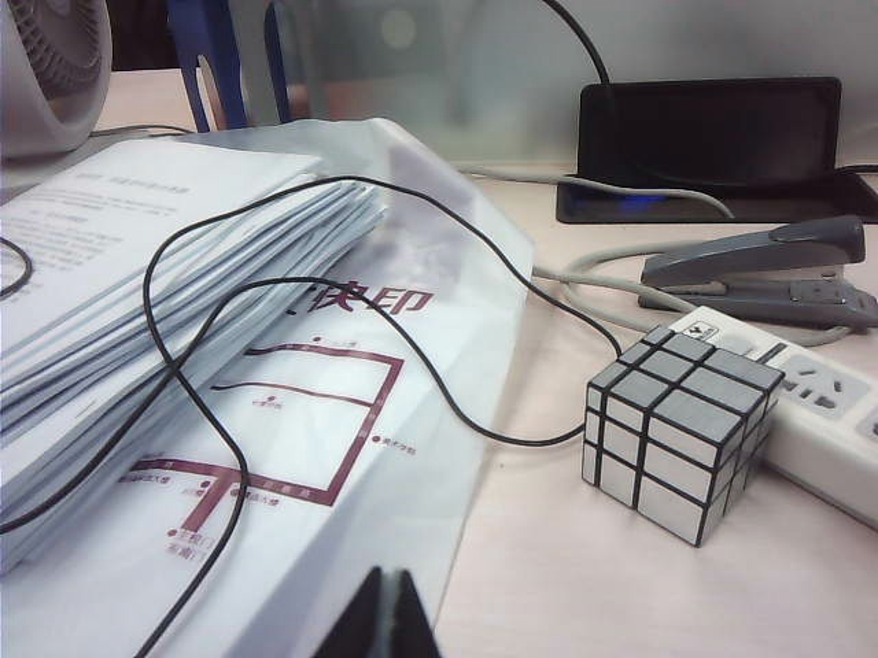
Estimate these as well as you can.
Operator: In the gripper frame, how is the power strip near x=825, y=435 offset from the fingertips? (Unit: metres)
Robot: Right: 0.160 m, down: 0.082 m, forward: 0.139 m
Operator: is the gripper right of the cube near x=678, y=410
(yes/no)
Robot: No
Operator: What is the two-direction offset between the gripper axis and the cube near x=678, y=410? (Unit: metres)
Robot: Right: 0.095 m, down: 0.064 m
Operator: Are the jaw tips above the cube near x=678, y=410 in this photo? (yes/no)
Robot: No
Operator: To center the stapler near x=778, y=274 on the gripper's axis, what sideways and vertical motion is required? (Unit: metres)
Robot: Right: 0.201 m, down: 0.071 m
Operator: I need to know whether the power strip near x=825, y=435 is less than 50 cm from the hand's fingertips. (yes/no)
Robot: Yes
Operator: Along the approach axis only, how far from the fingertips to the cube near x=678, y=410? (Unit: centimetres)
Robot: 13.1 cm
